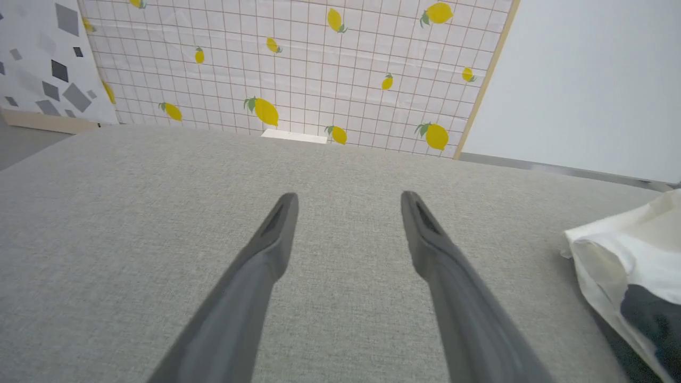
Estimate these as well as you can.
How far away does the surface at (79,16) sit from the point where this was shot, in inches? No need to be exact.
29 inches

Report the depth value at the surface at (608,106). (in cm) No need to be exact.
92 centimetres

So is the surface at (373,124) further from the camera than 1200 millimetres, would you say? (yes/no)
No

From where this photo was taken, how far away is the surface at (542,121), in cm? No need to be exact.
97 centimetres

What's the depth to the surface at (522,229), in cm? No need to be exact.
27 centimetres

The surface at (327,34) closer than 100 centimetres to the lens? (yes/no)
Yes

